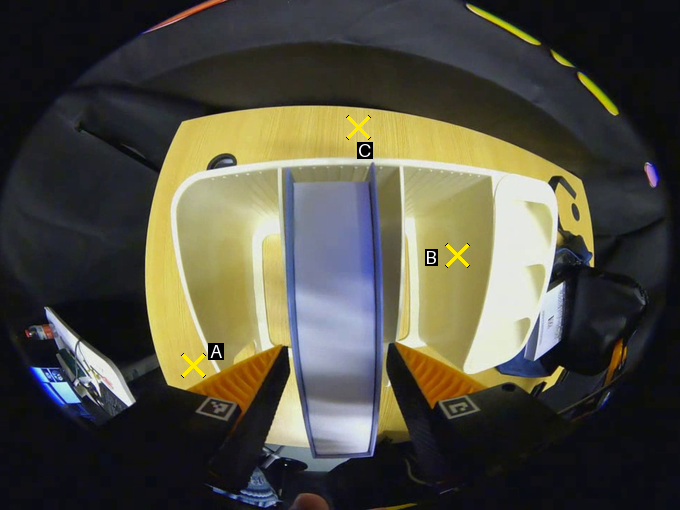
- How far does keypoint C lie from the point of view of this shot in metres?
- 0.305 m
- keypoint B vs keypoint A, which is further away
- keypoint A
